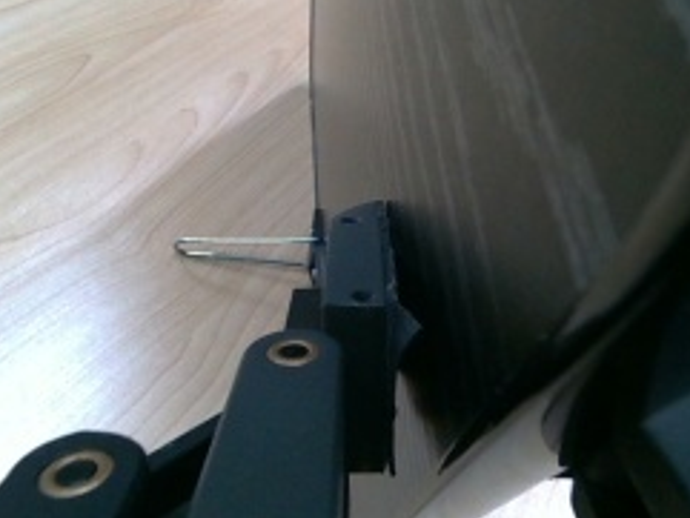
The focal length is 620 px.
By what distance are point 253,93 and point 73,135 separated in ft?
0.362

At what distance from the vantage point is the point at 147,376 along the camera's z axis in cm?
27.8

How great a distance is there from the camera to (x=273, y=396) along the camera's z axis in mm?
69

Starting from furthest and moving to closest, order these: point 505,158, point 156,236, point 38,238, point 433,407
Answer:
point 156,236
point 38,238
point 433,407
point 505,158

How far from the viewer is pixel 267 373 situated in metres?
0.073

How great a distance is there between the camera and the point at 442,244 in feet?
0.267

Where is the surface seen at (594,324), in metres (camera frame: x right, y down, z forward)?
(0.020, 0.005, 0.048)

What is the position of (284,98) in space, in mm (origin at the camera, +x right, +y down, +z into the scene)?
(-37, -101, 394)

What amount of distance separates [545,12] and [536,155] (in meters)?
0.013

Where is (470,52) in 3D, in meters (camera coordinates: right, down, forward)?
(0.015, -0.024, 0.071)

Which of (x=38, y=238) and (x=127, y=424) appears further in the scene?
(x=38, y=238)

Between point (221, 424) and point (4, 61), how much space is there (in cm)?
33.8

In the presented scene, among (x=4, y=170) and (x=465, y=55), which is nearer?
(x=465, y=55)

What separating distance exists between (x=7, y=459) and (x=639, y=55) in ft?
0.877

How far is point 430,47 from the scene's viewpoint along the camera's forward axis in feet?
0.281

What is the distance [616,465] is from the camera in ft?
0.224

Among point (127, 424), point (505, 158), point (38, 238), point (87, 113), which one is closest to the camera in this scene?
point (505, 158)

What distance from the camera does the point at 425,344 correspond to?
0.292ft

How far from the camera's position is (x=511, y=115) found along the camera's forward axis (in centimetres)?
6.0

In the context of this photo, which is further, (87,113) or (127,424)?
(87,113)

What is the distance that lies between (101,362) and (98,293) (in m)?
0.033

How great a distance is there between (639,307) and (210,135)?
336 mm

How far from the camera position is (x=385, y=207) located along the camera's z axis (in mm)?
120
